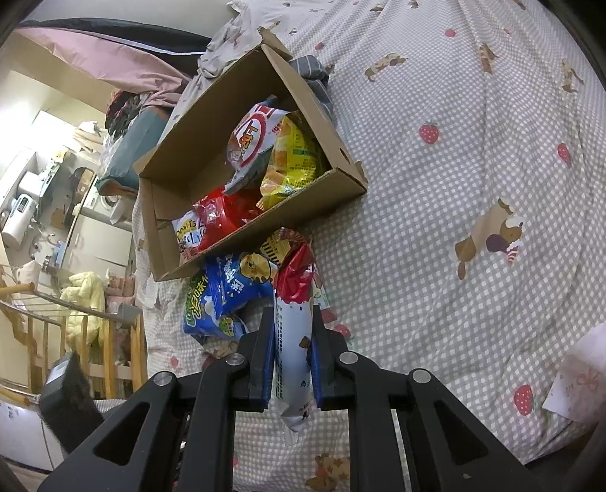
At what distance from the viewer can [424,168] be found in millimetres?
194

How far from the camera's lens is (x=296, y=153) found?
0.653 ft

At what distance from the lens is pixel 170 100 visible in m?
0.750

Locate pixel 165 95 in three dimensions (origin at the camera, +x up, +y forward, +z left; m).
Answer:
(0.638, 0.731, 0.567)

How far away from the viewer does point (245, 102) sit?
0.869 feet

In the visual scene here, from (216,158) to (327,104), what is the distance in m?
0.195

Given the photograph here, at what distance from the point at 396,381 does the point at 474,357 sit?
11.6 cm

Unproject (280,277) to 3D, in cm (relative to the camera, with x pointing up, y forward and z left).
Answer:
(-1.2, 9.2, 0.9)

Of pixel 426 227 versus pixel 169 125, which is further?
pixel 169 125

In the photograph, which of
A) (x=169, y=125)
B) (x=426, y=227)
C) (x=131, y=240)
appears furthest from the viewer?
(x=131, y=240)

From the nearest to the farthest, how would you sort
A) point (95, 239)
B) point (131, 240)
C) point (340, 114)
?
1. point (340, 114)
2. point (95, 239)
3. point (131, 240)

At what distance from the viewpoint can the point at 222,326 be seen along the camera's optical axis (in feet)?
0.760

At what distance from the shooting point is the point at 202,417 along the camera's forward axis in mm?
46

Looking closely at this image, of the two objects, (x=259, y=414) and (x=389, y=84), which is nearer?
(x=259, y=414)

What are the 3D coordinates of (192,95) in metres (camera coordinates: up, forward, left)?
(0.573, 0.697, 0.406)

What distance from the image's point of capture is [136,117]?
64.8 centimetres

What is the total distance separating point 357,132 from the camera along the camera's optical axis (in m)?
0.260

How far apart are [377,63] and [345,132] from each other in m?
0.145

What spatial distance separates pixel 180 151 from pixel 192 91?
0.669 metres

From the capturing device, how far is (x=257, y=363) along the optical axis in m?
0.073

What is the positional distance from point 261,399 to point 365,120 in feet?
0.966

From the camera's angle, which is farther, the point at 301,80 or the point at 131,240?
the point at 131,240

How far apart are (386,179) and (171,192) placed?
333 mm
